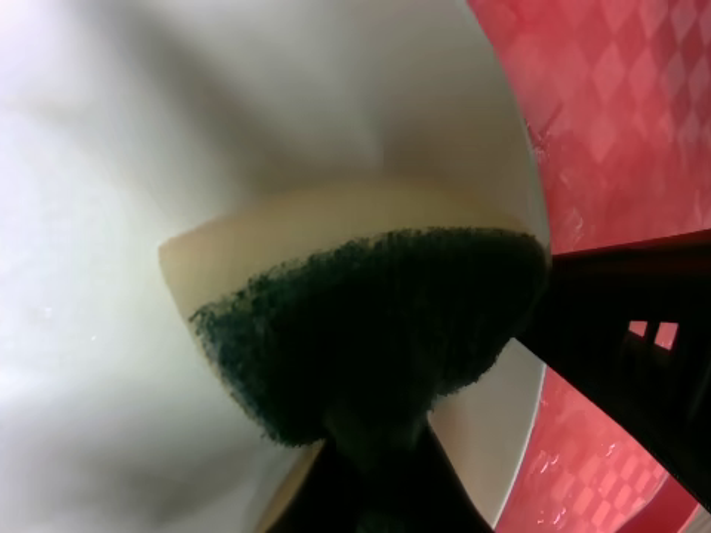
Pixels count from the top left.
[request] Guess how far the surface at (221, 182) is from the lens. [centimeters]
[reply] 7.9 centimeters.
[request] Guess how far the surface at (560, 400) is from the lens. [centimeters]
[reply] 16.1 centimeters.
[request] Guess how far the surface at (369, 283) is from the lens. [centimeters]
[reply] 6.8 centimeters.
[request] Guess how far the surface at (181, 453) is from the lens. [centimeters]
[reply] 9.0 centimeters.
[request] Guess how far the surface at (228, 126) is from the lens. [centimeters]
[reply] 7.7 centimeters.
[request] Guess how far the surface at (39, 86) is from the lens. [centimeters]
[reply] 6.4 centimeters.
